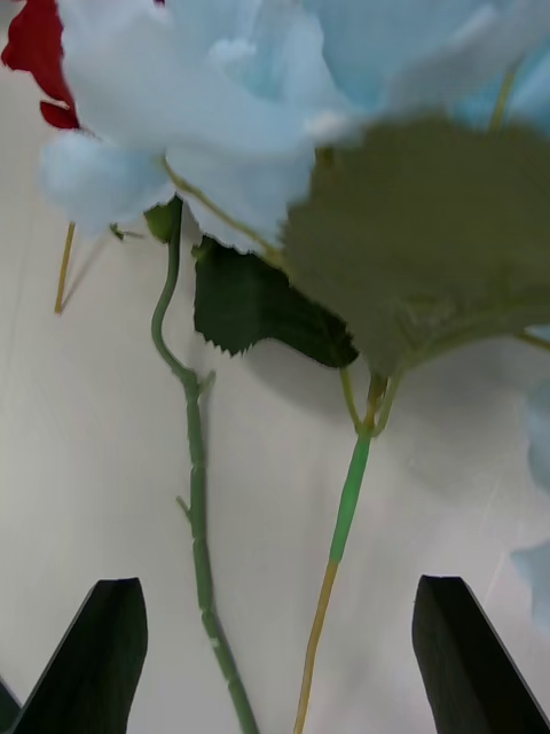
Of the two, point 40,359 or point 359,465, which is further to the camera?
point 40,359

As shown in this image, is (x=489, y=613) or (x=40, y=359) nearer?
(x=489, y=613)

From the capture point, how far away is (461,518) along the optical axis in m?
0.144

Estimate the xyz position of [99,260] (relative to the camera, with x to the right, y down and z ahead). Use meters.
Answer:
(-0.086, -0.054, 0.226)

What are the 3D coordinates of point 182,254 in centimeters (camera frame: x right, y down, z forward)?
(-3.8, -5.0, 19.8)

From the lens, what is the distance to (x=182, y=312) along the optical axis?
0.653ft

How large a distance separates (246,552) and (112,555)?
88 mm

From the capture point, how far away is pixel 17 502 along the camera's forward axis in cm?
28.0

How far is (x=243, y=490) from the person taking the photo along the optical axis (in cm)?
18.8

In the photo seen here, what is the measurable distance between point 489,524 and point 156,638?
0.563 ft

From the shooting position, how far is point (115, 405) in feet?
0.744

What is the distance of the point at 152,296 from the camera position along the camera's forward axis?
0.684ft

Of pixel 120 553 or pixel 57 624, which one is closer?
pixel 120 553

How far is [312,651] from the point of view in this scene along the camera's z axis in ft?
0.576

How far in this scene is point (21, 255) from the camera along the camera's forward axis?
0.860 feet

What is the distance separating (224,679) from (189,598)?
0.038 metres

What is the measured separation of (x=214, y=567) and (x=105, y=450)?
0.272 ft
